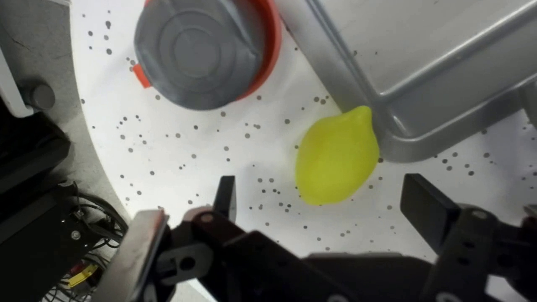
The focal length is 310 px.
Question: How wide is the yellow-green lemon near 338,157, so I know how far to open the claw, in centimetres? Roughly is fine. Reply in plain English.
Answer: The span of the yellow-green lemon near 338,157 from edge to edge is 4 cm.

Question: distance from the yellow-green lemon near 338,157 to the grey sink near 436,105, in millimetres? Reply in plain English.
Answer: The distance separating the yellow-green lemon near 338,157 and the grey sink near 436,105 is roughly 71 mm.

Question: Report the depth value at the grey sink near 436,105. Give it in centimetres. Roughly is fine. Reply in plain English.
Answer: In this image, the depth of the grey sink near 436,105 is roughly 17 cm.

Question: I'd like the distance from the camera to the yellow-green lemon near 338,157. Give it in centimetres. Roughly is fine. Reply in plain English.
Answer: The yellow-green lemon near 338,157 sits 15 cm from the camera.

